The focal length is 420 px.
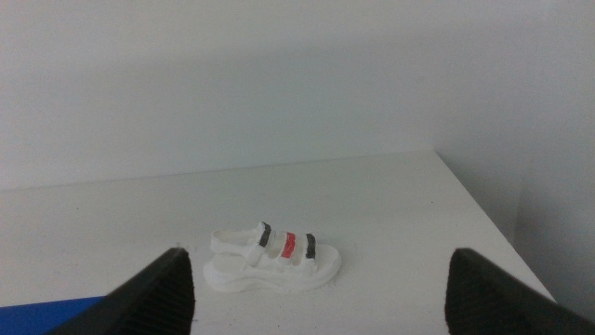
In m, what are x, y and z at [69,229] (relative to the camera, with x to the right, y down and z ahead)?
(-0.281, 0.076, 0.534)

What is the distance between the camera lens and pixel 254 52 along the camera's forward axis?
0.585 metres

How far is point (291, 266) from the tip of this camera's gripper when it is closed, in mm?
265

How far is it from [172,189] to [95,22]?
24.6 cm

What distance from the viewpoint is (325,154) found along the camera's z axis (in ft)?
2.147

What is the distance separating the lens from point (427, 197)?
0.524m

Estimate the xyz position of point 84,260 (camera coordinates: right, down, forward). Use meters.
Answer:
(-0.228, 0.099, 0.464)

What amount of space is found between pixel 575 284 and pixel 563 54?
308mm

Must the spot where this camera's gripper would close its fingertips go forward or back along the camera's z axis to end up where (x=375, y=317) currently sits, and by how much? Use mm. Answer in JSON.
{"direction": "forward", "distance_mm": 229}

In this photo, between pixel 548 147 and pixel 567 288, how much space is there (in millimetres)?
198

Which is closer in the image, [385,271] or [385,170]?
[385,271]

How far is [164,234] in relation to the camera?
49.9 cm

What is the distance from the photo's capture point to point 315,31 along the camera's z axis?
57.6 centimetres

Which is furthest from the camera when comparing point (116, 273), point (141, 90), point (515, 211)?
point (515, 211)

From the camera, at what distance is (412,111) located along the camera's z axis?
2.063 ft

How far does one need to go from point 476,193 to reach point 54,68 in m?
0.665

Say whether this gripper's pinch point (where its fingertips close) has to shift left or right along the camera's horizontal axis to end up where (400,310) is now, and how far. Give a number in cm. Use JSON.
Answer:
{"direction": "right", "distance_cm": 8.4}

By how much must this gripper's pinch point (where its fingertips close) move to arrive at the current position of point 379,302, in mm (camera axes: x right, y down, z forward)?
(69, 83, 244)

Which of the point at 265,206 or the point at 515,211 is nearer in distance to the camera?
the point at 265,206

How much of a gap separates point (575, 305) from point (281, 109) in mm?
489

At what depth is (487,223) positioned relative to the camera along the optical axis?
0.462 meters

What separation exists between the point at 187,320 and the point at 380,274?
1.021 ft

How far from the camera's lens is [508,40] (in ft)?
1.943

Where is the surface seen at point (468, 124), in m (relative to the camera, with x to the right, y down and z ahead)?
(0.269, -0.069, 0.641)

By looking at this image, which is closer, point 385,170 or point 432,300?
point 432,300

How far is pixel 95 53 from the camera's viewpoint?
579mm

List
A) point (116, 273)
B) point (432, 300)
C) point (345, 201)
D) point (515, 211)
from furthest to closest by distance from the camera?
point (515, 211) → point (345, 201) → point (116, 273) → point (432, 300)
